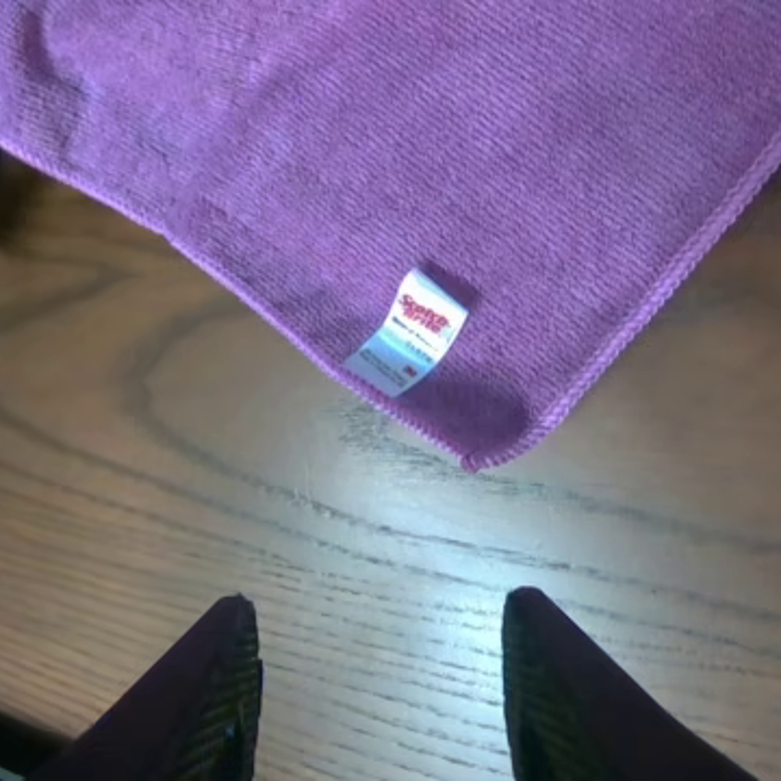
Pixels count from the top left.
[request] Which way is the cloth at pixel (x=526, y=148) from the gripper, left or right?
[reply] Right
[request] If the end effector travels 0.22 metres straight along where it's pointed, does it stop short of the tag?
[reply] No
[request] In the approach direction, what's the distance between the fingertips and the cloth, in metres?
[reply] About 0.126 metres
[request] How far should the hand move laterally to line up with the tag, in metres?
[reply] 0.010 metres to the right
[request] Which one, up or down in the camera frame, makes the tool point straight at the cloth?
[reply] Up
